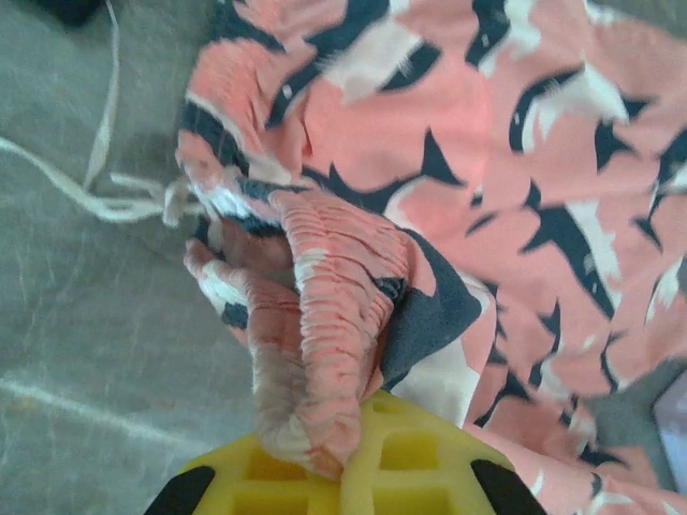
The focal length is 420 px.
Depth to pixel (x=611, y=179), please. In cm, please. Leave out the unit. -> 34.0
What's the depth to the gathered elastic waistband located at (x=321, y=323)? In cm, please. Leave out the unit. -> 7.2
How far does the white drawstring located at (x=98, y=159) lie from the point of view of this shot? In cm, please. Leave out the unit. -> 19.8
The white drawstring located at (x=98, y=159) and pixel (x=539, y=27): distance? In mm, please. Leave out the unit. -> 282
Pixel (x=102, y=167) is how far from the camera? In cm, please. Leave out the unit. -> 19.9
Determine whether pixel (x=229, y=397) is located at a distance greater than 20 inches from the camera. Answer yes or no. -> No.
